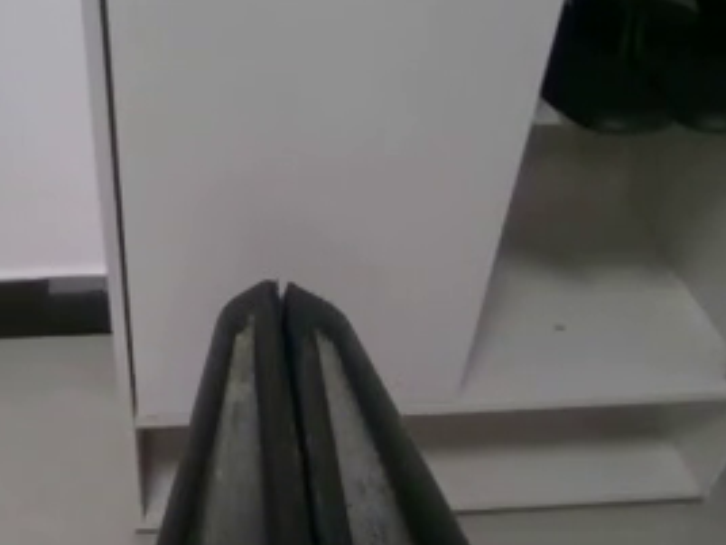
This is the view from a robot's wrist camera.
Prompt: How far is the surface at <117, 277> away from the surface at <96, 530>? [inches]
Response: approximately 10.9 inches

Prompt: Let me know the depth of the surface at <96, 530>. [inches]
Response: approximately 26.8 inches

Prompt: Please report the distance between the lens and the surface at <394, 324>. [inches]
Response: approximately 23.4 inches

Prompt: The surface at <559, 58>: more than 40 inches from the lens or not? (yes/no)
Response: no

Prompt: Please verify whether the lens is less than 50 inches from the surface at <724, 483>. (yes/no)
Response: yes

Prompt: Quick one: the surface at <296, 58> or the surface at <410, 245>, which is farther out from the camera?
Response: the surface at <410, 245>

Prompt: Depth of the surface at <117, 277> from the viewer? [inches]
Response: approximately 20.0 inches

